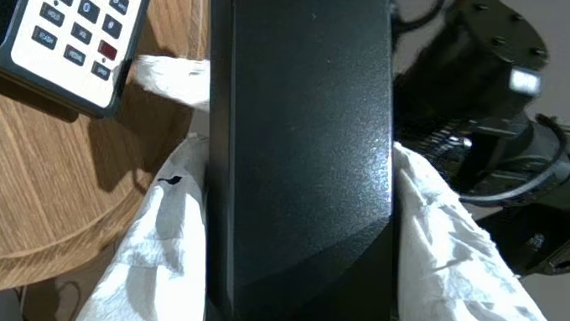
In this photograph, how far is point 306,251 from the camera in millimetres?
95

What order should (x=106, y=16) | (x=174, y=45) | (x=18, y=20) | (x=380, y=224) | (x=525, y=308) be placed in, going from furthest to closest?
(x=174, y=45) > (x=106, y=16) > (x=18, y=20) > (x=380, y=224) > (x=525, y=308)

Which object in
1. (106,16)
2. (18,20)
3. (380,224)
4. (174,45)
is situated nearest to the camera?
(380,224)

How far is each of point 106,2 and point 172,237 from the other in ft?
0.892

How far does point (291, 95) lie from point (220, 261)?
0.104 feet

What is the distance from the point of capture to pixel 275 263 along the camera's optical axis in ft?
0.307

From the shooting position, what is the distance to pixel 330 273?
95mm

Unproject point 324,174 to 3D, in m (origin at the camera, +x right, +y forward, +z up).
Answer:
(0.007, 0.097, -0.003)

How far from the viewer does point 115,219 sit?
1.264ft

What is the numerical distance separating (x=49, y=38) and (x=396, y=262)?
0.820ft

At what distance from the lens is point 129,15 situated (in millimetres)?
339

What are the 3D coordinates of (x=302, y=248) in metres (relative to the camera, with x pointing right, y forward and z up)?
(0.003, 0.095, -0.015)

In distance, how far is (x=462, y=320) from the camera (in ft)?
0.242

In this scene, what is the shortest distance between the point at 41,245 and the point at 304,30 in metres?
0.278

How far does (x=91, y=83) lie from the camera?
0.319 meters

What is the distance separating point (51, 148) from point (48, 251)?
0.211 feet

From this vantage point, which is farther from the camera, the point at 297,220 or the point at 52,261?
the point at 52,261

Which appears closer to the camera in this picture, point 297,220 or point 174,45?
point 297,220

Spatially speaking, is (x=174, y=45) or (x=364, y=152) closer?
(x=364, y=152)

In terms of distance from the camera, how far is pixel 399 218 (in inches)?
3.90

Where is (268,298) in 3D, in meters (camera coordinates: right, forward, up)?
(-0.003, 0.093, -0.024)

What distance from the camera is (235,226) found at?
93 mm

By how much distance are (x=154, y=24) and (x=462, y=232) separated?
399mm
